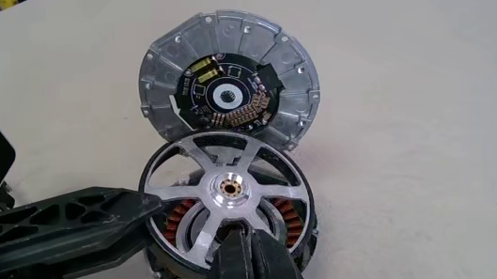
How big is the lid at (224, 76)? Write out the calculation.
Actual span ≈ 8.6 cm
Endpoints: (140, 70), (318, 84)
Span in pixels = sqrt((318 - 140)^2 + (84 - 70)^2) = 179 px
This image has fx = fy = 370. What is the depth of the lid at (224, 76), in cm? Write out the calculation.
Depth = focal length * actual span / span in pixels = 370 * 8.6 / 179 = 17.8 cm
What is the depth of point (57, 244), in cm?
14.9
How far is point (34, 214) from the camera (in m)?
0.16
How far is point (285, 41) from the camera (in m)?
0.16
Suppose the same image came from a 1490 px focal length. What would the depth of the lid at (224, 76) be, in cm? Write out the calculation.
Depth = focal length * actual span / span in pixels = 1490 * 8.6 / 179 = 71.6 cm
